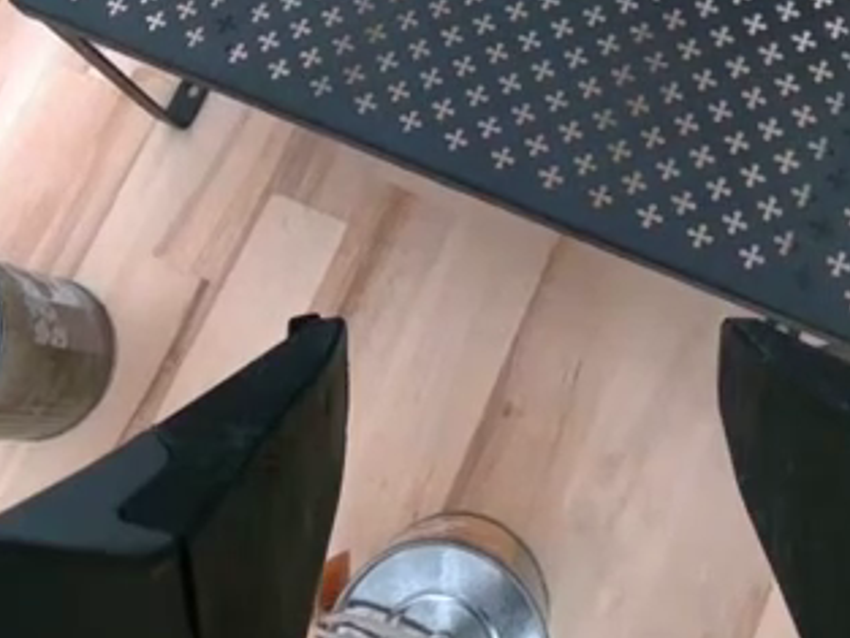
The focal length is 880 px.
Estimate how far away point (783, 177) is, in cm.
26.7
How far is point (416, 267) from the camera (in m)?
0.409
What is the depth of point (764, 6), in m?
0.281
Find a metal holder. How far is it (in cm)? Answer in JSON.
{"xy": [433, 612], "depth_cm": 28.9}
